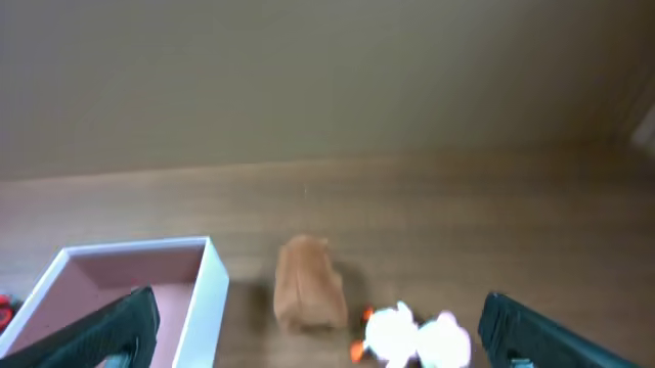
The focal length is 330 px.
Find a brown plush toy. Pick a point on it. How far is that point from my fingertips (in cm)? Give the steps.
Where the fingertips would meet: at (323, 304), depth ≈ 9.5 cm
Brown plush toy: at (308, 300), depth ≈ 35.3 cm
Forward = object depth - fingertip depth = 35.3 - 9.5 = 25.8 cm
Right of the fingertips ≈ -1.7 cm
Down from the fingertips ≈ 9.0 cm
Distance = sqrt(forward^2 + right^2 + down^2) = sqrt(25.8^2 + (-1.7)^2 + 9.0^2) = 27.4 cm
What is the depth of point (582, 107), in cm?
59.0
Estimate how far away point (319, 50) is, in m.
0.519
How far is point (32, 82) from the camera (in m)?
0.547
